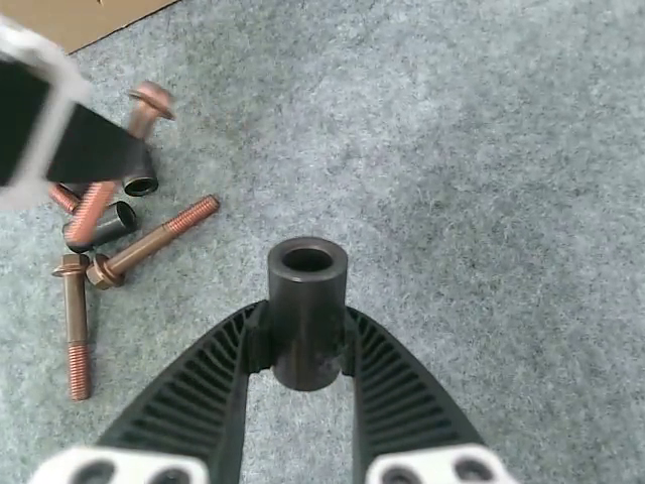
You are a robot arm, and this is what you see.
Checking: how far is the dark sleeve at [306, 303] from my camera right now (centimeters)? Depth: 10.9 cm.
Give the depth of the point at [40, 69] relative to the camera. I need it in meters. Roughly 0.114 m from the viewpoint.
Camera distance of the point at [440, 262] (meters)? Approximately 0.213 m.
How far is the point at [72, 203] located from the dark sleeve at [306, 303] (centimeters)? Straight line: 20.8 cm.
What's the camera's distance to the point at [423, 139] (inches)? That's 9.0 in.
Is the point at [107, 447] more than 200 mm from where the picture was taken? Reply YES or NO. NO
